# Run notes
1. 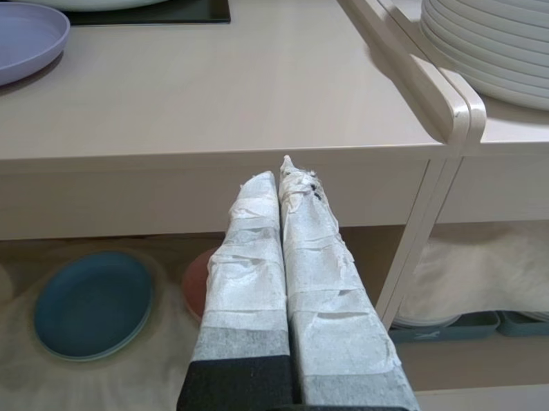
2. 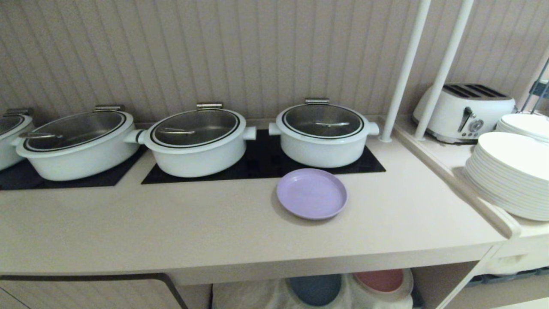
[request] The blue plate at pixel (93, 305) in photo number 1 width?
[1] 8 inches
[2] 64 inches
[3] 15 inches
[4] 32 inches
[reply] [1] 8 inches
